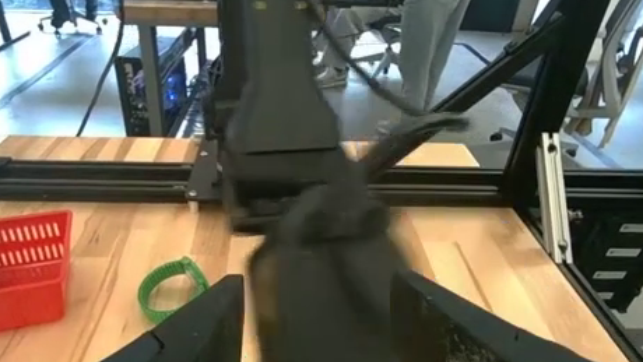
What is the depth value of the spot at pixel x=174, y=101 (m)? Around 2.238 m.
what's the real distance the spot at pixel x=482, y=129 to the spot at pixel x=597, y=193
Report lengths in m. Roughly 2.228 m in a straight line.
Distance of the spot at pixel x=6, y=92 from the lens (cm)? It's 307.9 cm away.
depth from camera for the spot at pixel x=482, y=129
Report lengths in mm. 2748 mm or so.
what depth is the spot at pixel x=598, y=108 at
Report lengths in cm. The spot at pixel x=598, y=108 sits about 206.4 cm away.
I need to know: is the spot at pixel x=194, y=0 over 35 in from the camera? yes
